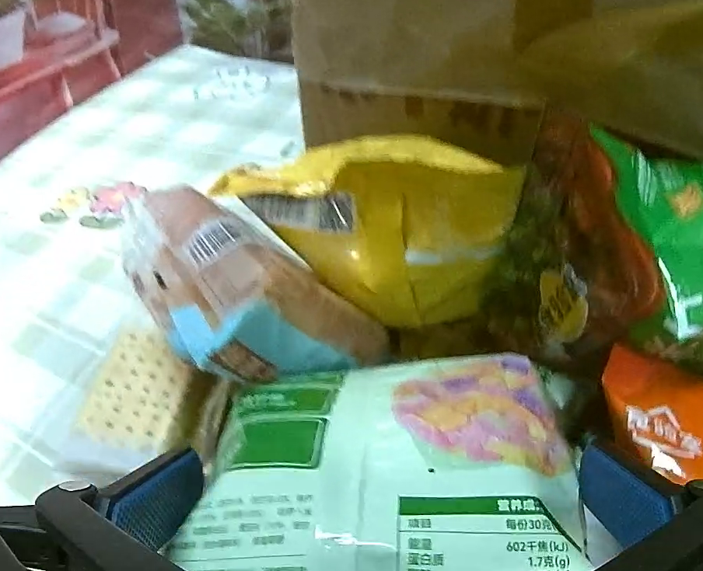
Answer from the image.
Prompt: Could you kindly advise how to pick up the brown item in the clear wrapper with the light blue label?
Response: Grip it gently to avoid squashing it.

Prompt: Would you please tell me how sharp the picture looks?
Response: Somewhat soft and blurry

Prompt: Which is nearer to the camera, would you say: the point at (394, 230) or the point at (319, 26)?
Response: point at (394, 230)

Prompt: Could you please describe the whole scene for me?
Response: Several packaged foods and snacks are gathered on a table with a pale checked, floral covering, next to a cardboard box. A light green package with Chinese text sits at the front between two gripper fingers with blue pads. Behind it are a clear-wrapped brown item that looks like bread, a shiny yellow bag and other colourful packages.

